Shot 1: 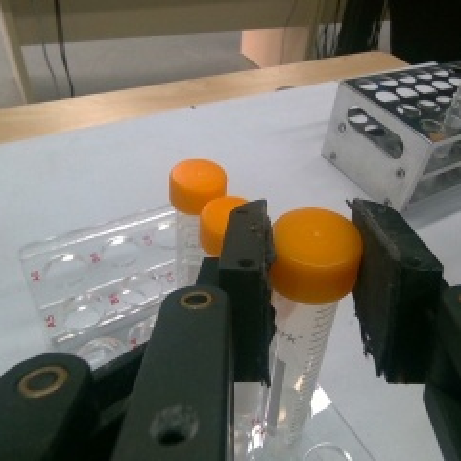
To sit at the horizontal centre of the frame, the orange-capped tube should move left.
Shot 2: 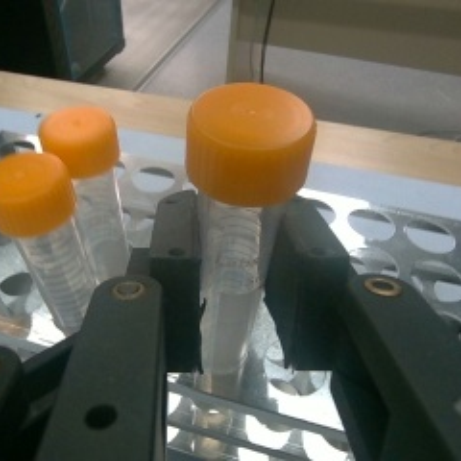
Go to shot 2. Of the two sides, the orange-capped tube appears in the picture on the left.
